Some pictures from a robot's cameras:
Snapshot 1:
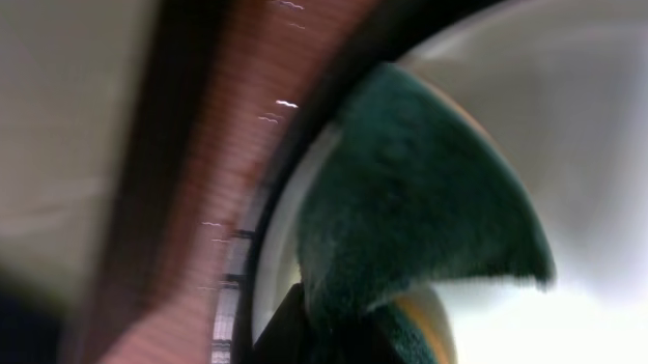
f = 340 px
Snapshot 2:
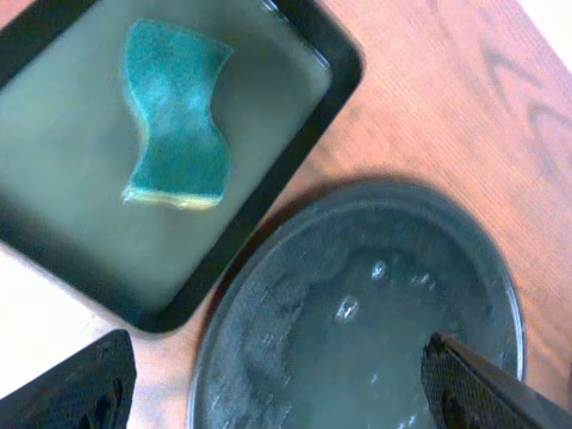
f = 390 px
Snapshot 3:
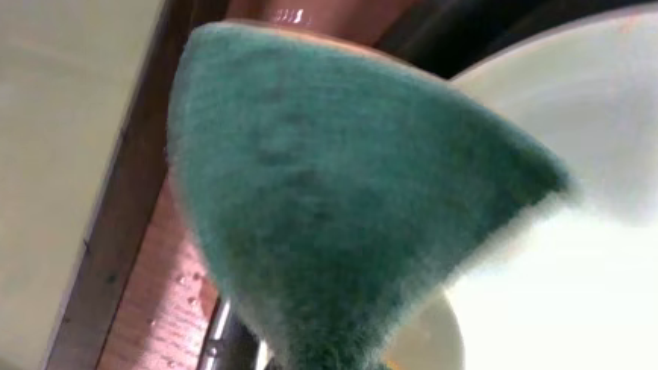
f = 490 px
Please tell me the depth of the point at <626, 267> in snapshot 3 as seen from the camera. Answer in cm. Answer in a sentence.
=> The depth at the point at <626, 267> in snapshot 3 is 11.9 cm.
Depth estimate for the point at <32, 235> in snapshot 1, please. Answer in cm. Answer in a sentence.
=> The camera sees the point at <32, 235> in snapshot 1 at a depth of 13.6 cm.
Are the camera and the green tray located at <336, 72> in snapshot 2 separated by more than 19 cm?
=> yes
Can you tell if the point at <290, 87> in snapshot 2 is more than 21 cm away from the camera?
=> yes
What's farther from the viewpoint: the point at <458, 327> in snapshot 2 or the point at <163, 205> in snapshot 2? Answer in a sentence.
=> Of the point at <458, 327> in snapshot 2 and the point at <163, 205> in snapshot 2, the one with the larger depth is the point at <458, 327> in snapshot 2.
